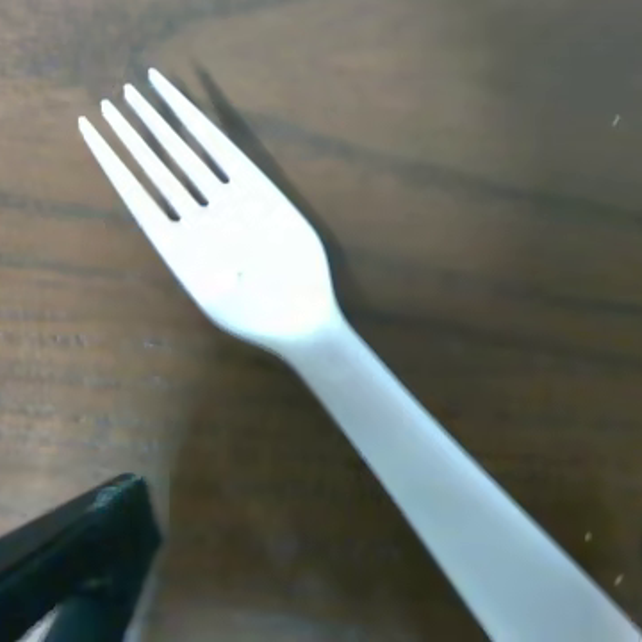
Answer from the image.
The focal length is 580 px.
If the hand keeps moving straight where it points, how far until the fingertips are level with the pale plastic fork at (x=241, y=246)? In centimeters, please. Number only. 3.6
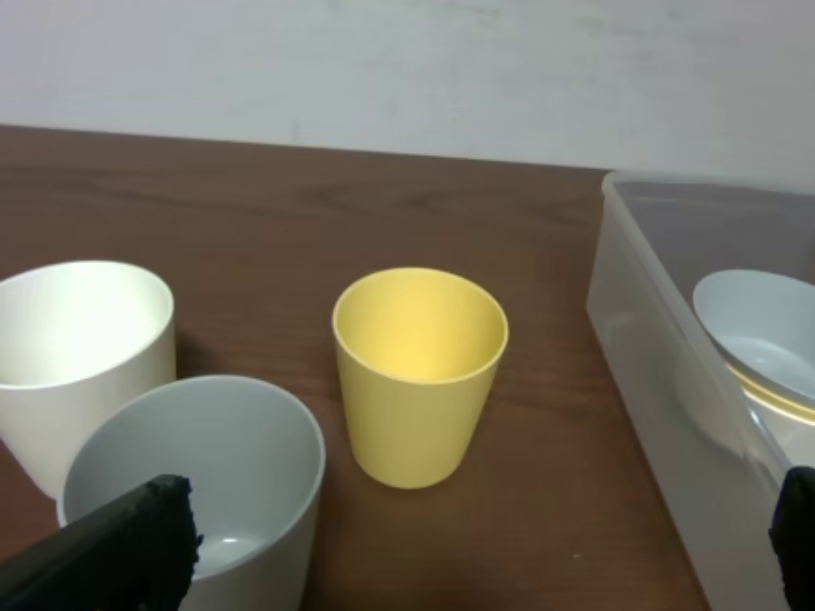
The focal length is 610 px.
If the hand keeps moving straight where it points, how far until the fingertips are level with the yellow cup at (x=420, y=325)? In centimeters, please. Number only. 19.2
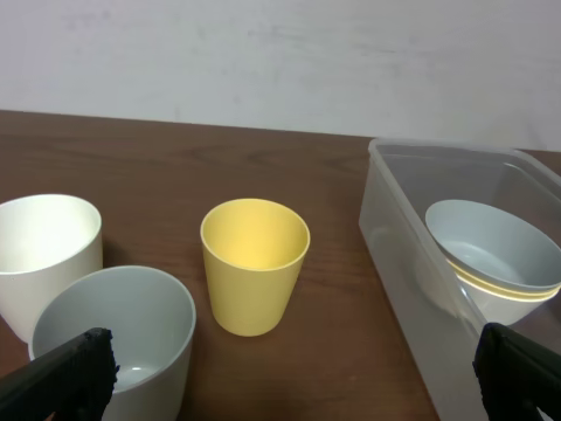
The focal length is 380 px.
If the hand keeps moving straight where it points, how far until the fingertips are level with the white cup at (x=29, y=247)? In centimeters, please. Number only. 15.7
